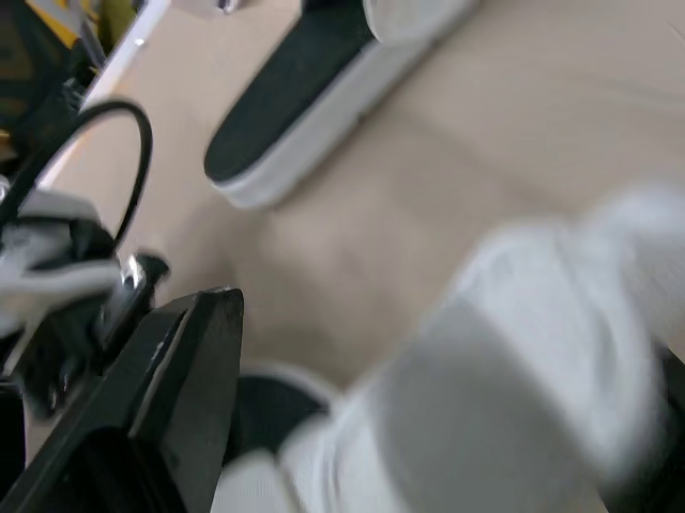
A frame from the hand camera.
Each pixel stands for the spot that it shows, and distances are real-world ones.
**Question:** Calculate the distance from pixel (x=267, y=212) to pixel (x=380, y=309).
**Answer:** About 103 mm apart.

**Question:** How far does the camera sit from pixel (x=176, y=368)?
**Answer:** Its depth is about 64 mm.

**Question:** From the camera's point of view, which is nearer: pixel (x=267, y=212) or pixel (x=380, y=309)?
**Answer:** That's pixel (x=380, y=309).

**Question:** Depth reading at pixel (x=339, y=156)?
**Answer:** Close to 213 mm.

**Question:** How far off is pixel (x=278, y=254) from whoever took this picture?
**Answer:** Roughly 217 mm.

